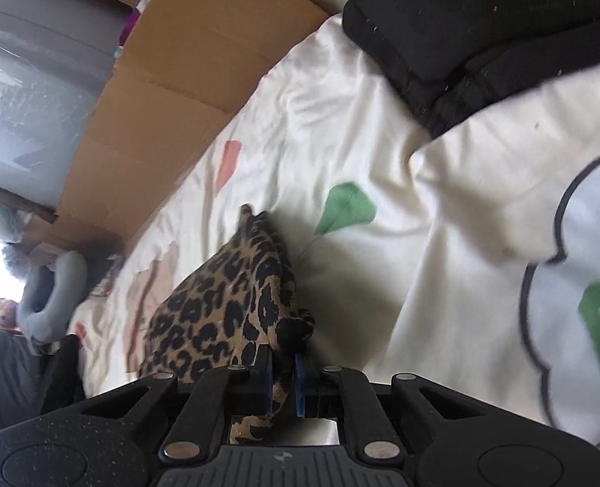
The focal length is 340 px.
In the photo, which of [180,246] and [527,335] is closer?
[527,335]

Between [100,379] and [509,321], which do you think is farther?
[100,379]

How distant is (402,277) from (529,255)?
0.066m

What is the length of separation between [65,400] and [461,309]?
74.0cm

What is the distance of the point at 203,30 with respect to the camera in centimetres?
36.2

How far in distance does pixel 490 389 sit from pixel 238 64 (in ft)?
1.526

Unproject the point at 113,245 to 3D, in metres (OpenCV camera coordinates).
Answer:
(-0.505, -0.002, 0.823)

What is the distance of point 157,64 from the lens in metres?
0.394

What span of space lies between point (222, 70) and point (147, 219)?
441 millimetres

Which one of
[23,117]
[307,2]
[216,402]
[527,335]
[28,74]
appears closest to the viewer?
[216,402]

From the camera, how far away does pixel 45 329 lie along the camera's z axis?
0.649 metres

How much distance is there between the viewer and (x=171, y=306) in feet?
0.950

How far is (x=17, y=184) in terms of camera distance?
0.638m

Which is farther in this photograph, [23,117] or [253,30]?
[23,117]

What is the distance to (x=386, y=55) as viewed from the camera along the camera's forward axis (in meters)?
0.228

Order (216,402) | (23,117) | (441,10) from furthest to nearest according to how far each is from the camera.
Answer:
(23,117), (441,10), (216,402)

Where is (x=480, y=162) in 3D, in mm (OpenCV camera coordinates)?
(99, -46, 163)

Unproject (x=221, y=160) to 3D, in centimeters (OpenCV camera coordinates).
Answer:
(-10.4, -11.2, 43.6)

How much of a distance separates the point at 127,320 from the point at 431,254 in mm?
522

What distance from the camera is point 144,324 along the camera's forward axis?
448 mm

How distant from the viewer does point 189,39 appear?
0.369m

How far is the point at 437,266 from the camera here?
13.8 centimetres

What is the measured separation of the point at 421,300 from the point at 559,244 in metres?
0.068
